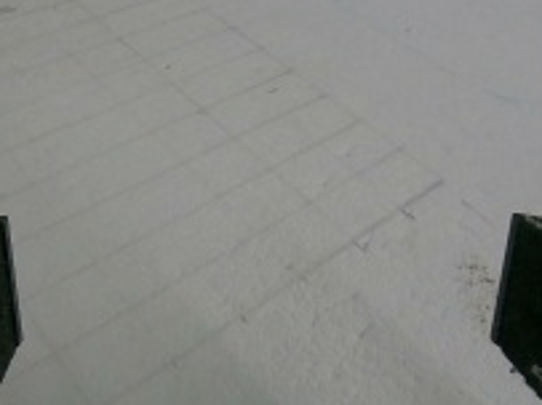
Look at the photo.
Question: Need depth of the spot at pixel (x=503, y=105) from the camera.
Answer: From the lens, the spot at pixel (x=503, y=105) is about 25.5 centimetres away.

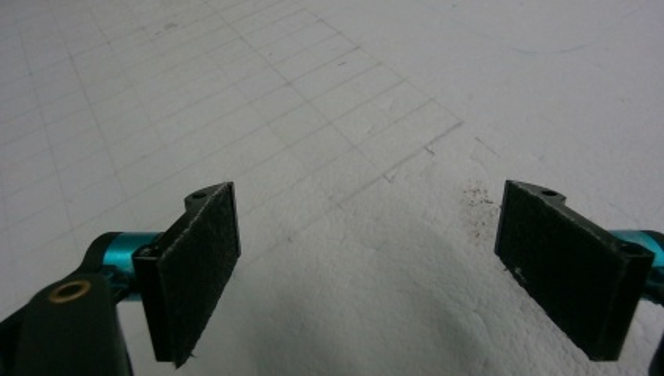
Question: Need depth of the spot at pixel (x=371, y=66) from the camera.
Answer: From the lens, the spot at pixel (x=371, y=66) is about 18.6 centimetres away.

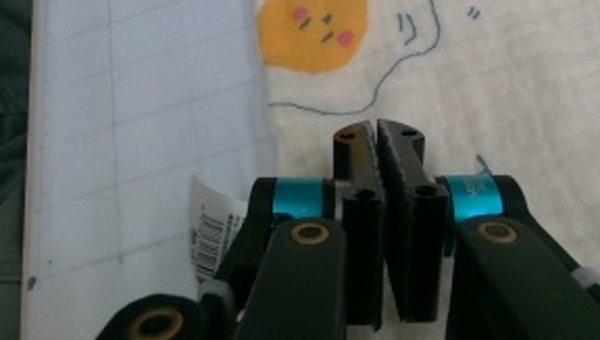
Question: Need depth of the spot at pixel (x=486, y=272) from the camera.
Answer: From the lens, the spot at pixel (x=486, y=272) is about 6.0 centimetres away.

